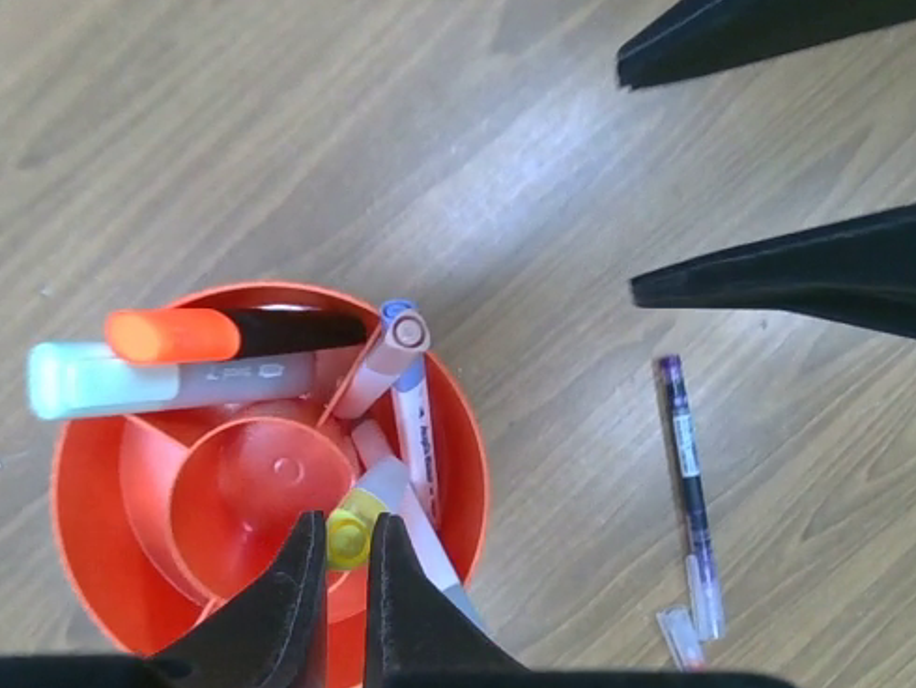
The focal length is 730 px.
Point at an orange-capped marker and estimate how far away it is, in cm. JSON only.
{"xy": [184, 333], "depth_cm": 22.2}
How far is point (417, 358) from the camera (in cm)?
24.0
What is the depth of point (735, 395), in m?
0.358
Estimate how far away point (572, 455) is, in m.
0.354
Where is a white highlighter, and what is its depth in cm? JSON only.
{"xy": [79, 380], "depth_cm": 21.7}
